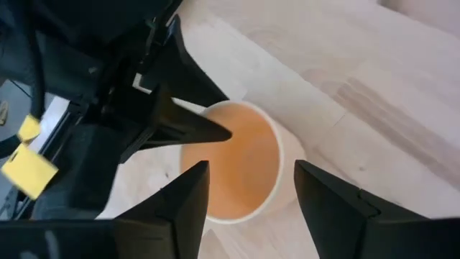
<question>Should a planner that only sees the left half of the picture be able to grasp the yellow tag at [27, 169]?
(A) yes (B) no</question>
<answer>A</answer>
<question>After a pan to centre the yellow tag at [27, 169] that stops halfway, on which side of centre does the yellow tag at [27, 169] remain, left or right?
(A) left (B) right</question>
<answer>A</answer>
